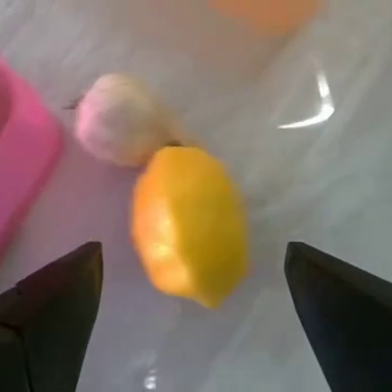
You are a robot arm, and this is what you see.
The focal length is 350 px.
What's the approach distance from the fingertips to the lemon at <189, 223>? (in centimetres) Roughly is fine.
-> 2 centimetres
